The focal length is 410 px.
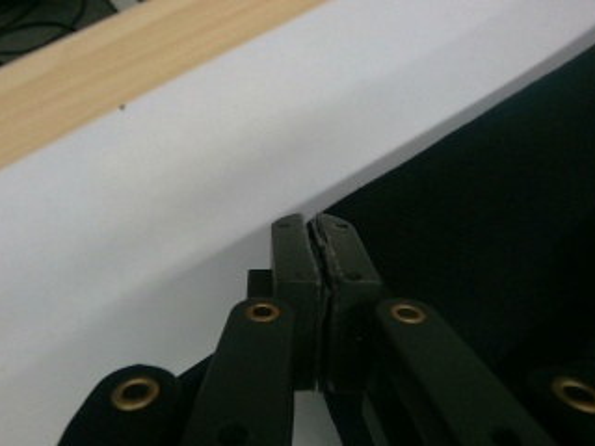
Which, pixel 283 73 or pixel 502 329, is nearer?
pixel 502 329

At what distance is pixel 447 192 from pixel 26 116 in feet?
0.790

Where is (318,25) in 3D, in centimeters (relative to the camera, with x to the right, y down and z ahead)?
(1.2, -11.5, 23.5)

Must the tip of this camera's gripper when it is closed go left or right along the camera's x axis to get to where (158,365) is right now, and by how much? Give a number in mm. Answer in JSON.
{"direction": "left", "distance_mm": 58}

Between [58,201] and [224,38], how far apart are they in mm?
151

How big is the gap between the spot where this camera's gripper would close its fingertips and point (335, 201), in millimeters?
77

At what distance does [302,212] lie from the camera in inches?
7.28

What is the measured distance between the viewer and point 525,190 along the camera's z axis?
0.178 m

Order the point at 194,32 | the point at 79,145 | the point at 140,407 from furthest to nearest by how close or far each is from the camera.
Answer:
the point at 194,32 → the point at 79,145 → the point at 140,407

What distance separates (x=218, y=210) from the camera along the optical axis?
185mm

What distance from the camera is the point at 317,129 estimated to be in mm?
204

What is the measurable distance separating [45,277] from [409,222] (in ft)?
0.520

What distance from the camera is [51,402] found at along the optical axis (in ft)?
0.492

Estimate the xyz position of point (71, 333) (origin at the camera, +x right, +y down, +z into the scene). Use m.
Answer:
(-0.093, 0.046, 0.161)

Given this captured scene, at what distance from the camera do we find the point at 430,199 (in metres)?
0.173

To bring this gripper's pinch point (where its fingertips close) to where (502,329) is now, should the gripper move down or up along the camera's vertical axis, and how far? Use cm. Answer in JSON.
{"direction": "down", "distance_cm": 2.9}

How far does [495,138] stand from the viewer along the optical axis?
18.9cm

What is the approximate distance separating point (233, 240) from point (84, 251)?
67 millimetres

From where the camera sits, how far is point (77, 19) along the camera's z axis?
1.217 m

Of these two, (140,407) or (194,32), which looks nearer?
(140,407)

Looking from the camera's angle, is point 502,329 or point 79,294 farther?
point 79,294

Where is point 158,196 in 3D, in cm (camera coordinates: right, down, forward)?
(-6.6, -1.3, 18.7)

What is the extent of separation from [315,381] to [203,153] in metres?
0.141

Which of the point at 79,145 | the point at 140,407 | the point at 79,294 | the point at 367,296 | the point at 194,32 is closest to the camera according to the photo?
the point at 140,407

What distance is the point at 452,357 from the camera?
62 millimetres

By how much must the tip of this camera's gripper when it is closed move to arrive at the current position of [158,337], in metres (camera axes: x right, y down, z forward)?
(-0.059, 0.039, 0.047)

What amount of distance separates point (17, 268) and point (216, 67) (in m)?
0.142
